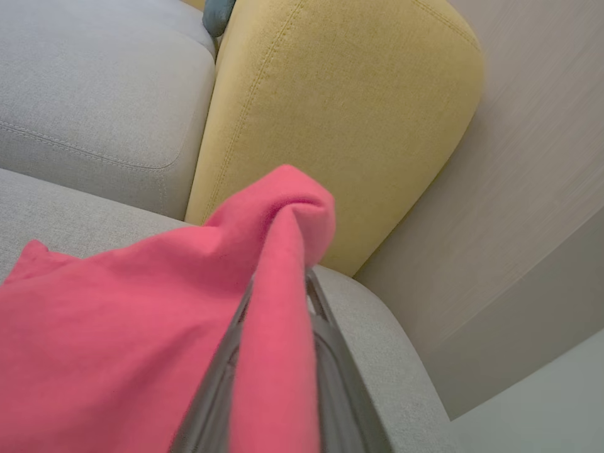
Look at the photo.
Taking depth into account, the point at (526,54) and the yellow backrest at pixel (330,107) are 27.3 centimeters apart.
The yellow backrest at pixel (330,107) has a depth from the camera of 36.7 centimeters.
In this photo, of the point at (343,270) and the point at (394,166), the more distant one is the point at (343,270).
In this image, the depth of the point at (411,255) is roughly 47.6 centimeters.
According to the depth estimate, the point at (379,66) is 35.5 centimeters from the camera.
